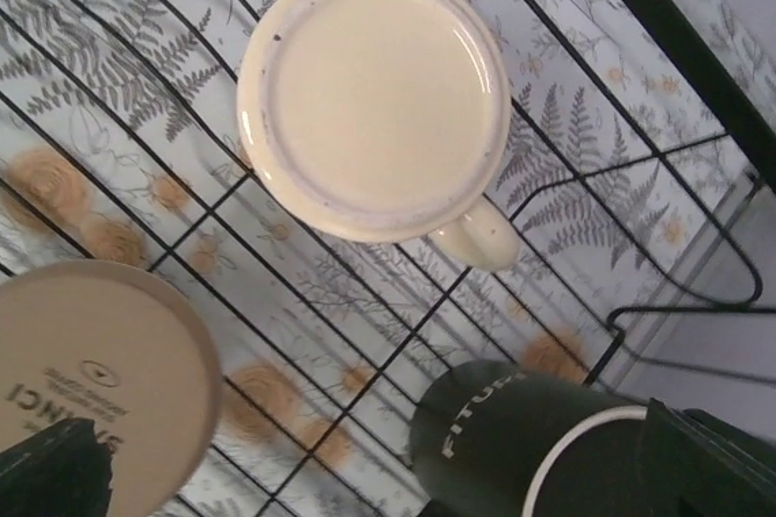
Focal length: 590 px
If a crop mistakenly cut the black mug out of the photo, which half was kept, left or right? Left
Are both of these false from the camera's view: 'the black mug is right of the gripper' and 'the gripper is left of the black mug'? No
